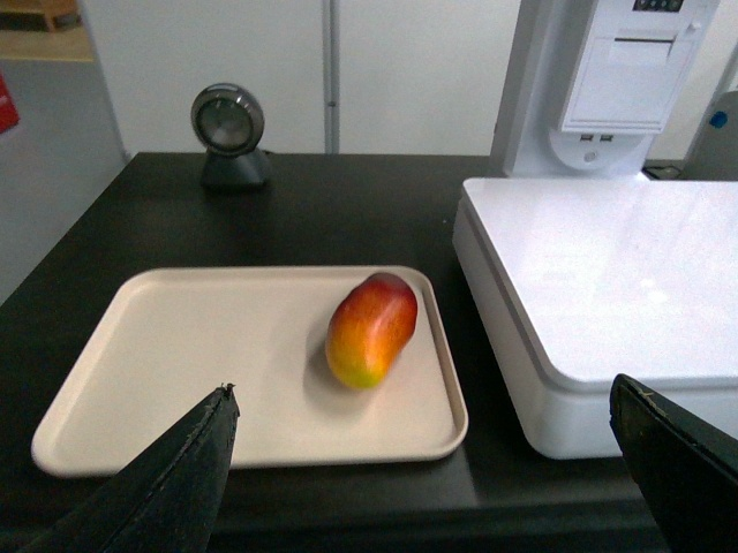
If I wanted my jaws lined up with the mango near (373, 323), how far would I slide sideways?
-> Left by 1.3 centimetres.
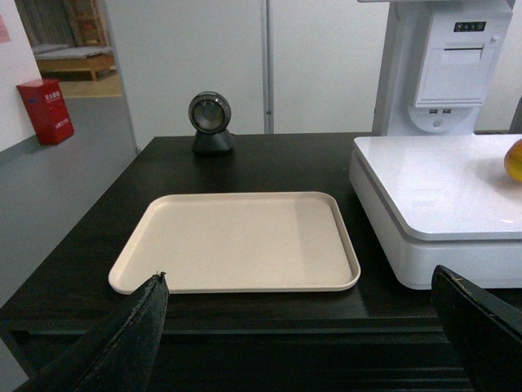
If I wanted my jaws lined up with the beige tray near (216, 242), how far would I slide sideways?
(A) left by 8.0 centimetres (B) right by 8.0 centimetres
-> A
